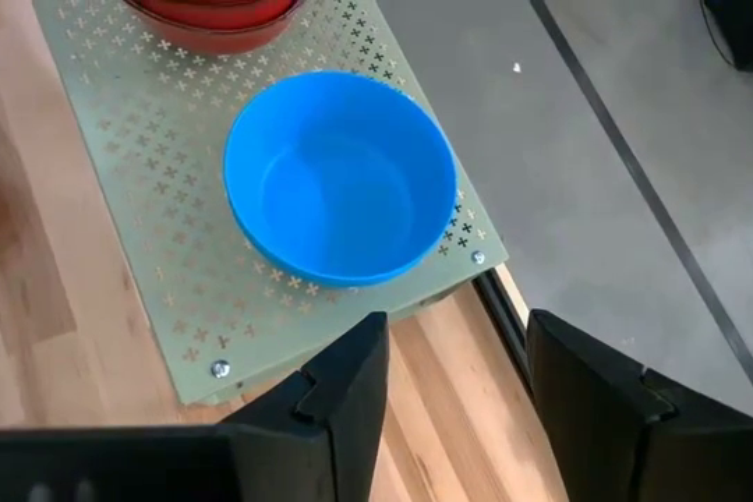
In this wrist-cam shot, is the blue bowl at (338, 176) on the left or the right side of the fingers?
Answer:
Left
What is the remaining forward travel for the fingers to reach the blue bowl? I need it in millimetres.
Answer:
Approximately 176mm
